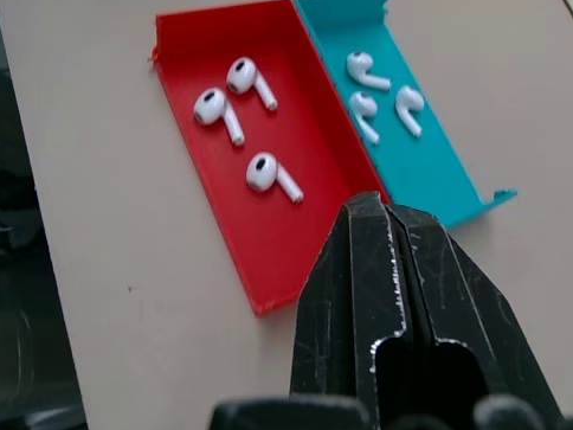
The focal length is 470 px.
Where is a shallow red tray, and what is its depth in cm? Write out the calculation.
Position in the image: (274, 236)
Opposite edges: (197, 170), (344, 110)
Size in the image = sqrt((344 - 197)^2 + (170 - 110)^2) = 159 px
Actual size: about 7.9 cm
Depth = focal length * actual size / size in the image = 470 * 7.9 / 159 = 23.4 cm
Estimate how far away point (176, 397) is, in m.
0.191
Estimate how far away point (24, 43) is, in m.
0.227
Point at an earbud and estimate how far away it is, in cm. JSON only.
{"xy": [212, 108], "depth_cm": 23.3}
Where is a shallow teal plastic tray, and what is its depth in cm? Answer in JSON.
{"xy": [423, 174], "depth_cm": 27.0}
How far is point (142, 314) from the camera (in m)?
0.199
